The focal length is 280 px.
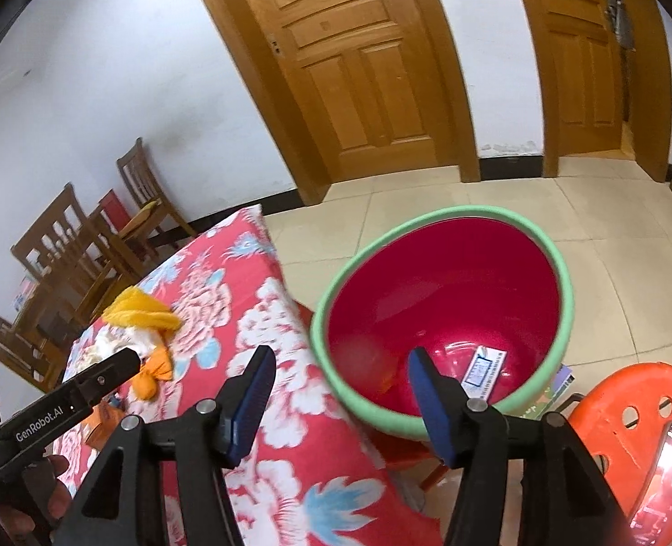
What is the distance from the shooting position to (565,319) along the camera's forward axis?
0.155 meters

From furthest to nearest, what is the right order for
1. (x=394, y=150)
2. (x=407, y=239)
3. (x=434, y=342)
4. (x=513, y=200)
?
(x=394, y=150) > (x=513, y=200) > (x=434, y=342) > (x=407, y=239)

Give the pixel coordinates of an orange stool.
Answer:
[619, 397]

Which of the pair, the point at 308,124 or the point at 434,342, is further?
the point at 308,124

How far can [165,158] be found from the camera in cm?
154.3

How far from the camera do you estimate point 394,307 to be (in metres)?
0.375

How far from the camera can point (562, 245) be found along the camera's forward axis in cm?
78.3

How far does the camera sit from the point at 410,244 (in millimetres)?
335

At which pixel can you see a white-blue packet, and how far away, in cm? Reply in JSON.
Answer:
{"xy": [482, 370], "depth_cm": 37.0}

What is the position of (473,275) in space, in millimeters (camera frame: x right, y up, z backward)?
(180, -2, -336)

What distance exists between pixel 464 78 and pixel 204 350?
1.287m

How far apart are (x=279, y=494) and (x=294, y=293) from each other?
101.8cm

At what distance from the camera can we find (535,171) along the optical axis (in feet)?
3.475

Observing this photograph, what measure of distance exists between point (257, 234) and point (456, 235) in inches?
11.09

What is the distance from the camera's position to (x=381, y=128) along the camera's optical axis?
136.7 centimetres

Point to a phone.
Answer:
[669, 460]

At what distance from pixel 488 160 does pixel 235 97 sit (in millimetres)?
1316

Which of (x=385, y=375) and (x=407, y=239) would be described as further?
(x=385, y=375)

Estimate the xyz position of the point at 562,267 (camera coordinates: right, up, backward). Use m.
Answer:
(0.190, 0.006, -0.178)

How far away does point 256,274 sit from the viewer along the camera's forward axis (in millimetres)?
324
